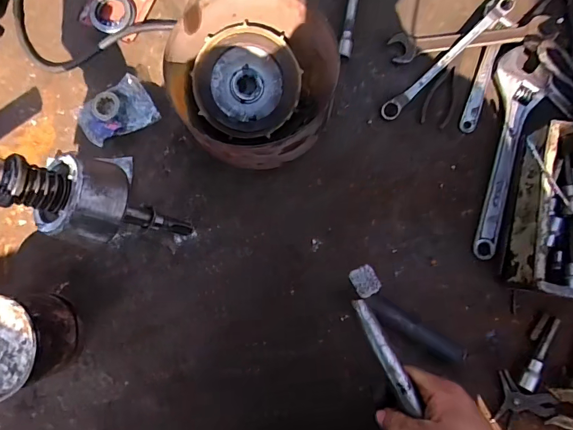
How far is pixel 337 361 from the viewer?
0.54 meters

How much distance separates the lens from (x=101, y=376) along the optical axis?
1.835ft

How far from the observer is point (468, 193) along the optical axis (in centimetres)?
55.6

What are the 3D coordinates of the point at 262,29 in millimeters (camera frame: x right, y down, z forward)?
(-33, -251, 547)

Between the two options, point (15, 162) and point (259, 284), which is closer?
point (15, 162)

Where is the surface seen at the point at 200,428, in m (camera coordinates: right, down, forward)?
(-0.119, 0.294, 0.546)

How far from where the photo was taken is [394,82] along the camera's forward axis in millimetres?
590

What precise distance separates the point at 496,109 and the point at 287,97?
0.953 ft

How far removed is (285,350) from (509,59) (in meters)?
0.51

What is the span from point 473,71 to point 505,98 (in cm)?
6.9

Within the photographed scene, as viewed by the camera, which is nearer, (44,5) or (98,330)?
(98,330)

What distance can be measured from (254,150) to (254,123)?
0.369 ft

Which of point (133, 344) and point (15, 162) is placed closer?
point (15, 162)

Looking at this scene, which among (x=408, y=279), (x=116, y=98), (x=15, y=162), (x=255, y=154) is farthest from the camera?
(x=116, y=98)

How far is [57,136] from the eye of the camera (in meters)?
0.62

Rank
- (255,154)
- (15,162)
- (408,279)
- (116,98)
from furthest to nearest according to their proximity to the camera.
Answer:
(116,98)
(408,279)
(255,154)
(15,162)

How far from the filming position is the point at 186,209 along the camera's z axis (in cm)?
58.0

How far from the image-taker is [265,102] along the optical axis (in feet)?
1.88

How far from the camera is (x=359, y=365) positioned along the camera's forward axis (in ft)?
1.73

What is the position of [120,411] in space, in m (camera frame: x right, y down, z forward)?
(-0.231, 0.273, 0.549)

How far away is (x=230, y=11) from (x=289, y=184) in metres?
0.24

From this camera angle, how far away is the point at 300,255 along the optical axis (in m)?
0.57

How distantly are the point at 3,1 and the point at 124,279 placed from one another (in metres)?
0.50
